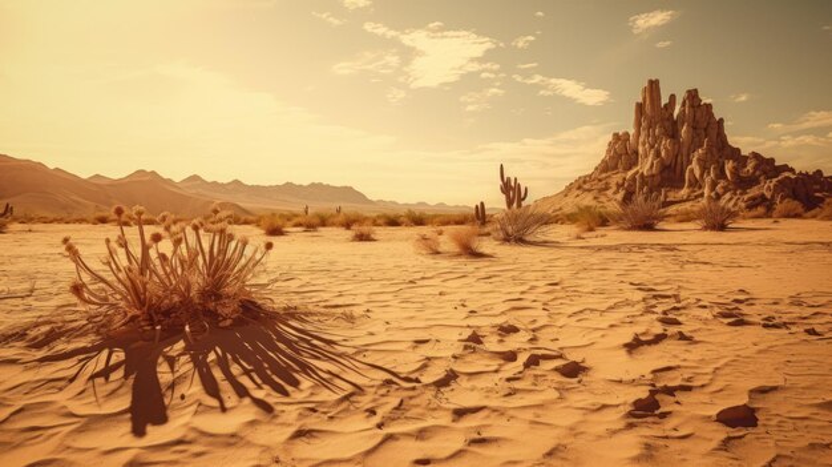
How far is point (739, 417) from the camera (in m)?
2.363
